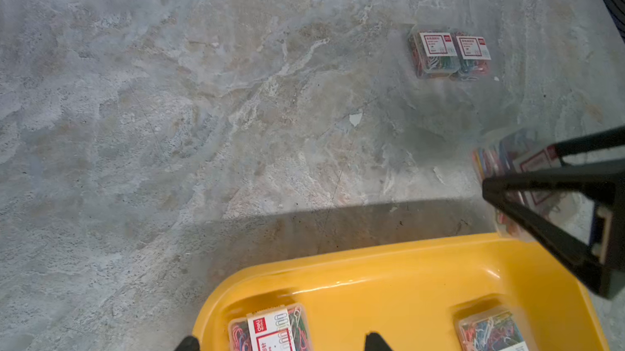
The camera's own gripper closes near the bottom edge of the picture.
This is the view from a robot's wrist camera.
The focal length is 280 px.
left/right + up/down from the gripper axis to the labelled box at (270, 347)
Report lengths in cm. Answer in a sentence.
In the gripper's own frame, pointing the fingers straight at the labelled box at (270, 347) calls for a shift of 0.9 cm to the left and 12.8 cm down.
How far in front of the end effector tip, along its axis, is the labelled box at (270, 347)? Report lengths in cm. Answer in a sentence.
Only counting the approach direction, the labelled box at (270, 347) is forward of the fingertip plane by 8.7 cm.
